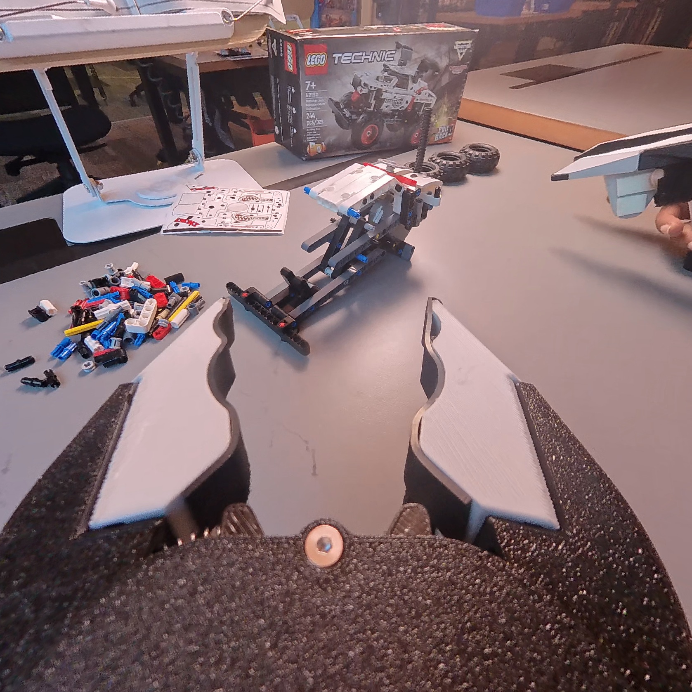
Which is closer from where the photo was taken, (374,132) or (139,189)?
(139,189)

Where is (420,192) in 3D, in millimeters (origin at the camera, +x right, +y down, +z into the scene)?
(61, -128, 275)

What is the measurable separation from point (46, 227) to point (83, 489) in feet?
1.432

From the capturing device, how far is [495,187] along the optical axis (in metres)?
0.445

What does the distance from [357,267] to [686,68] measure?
124.7 cm

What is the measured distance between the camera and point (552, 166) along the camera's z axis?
1.617ft

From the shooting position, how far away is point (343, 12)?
1.652 meters

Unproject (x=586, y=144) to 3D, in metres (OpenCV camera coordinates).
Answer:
(0.374, -0.316, 0.527)

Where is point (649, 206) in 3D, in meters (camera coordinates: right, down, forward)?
(0.366, -0.169, 0.413)

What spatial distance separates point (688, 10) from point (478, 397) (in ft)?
13.424

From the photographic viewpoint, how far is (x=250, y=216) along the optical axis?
0.372 meters

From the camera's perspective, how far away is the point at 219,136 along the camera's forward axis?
207.2cm

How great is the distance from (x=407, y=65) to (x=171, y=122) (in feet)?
9.328

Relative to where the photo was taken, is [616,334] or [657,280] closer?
[616,334]

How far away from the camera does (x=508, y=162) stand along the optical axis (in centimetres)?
50.2

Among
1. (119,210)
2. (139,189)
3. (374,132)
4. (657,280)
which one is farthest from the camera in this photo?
(374,132)

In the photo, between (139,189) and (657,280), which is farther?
(139,189)

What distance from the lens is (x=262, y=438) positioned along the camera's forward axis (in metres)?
0.200

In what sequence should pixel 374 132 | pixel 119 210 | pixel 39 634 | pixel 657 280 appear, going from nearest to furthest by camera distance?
1. pixel 39 634
2. pixel 657 280
3. pixel 119 210
4. pixel 374 132

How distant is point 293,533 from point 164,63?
5.976ft

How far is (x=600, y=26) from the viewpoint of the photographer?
3.076m

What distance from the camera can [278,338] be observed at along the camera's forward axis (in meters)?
0.254

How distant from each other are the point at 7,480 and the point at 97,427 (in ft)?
0.570
